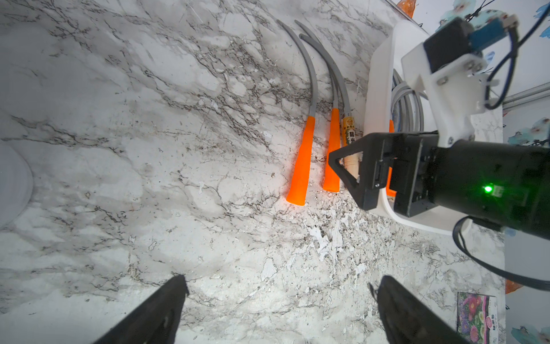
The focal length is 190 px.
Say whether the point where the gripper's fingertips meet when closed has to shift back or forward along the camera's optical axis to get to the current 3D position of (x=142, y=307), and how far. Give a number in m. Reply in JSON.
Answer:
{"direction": "back", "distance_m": 0.020}

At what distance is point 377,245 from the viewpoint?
0.369 m

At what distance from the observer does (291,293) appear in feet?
0.969

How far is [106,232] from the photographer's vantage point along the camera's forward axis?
0.221 meters

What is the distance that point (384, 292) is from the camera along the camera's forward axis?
83mm

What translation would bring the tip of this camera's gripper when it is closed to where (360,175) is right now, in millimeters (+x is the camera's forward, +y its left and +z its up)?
(76, -74, 51)

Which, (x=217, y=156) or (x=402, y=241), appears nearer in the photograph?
(x=217, y=156)

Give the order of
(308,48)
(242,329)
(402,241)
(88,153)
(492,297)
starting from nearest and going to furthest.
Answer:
(88,153) < (242,329) < (308,48) < (402,241) < (492,297)

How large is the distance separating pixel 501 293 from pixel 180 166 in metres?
0.835

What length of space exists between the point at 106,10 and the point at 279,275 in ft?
1.330

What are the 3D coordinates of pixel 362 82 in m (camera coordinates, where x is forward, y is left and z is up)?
(0.400, -0.177, 0.181)

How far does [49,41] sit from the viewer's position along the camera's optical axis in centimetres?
22.0

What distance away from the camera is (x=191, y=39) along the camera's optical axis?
27.9cm

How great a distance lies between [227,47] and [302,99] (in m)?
0.142

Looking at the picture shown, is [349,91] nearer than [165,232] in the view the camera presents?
No

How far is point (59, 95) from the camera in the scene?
0.218 metres

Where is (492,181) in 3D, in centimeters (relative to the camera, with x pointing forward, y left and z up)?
(12.1, -13.5, -0.3)

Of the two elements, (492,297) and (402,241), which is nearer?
(402,241)

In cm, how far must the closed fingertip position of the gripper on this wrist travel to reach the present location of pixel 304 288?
24.2

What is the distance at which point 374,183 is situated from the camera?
0.160m

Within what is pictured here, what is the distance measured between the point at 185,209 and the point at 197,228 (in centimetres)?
2.8

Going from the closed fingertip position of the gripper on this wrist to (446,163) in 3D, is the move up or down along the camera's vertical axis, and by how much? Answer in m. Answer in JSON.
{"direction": "up", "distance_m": 0.059}

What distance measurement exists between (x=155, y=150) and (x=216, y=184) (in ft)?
0.281

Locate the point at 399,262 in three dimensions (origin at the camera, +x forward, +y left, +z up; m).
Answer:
(0.386, -0.245, -0.162)

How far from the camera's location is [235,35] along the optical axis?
12.04 inches

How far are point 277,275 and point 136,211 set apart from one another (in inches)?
8.10

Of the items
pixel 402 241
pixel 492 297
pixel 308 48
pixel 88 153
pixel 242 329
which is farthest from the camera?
pixel 492 297
